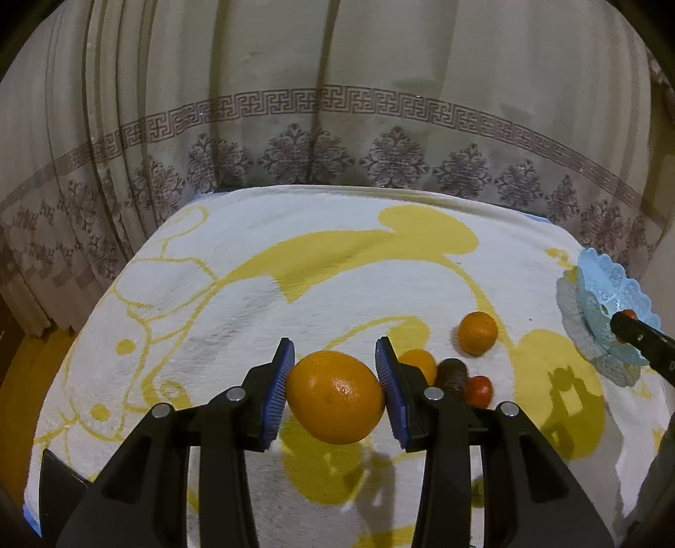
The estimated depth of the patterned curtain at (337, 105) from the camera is 36.6 cm.
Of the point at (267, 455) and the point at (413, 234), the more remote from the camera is the point at (413, 234).
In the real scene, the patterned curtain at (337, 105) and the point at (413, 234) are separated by 25.3 cm, point to point.
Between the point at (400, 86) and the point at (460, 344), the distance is 42.3 cm.
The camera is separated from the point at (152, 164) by 32.6 cm.
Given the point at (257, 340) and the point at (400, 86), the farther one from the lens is the point at (400, 86).
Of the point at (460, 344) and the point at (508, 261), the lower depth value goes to the point at (460, 344).
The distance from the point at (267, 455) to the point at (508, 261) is 36.5 cm.
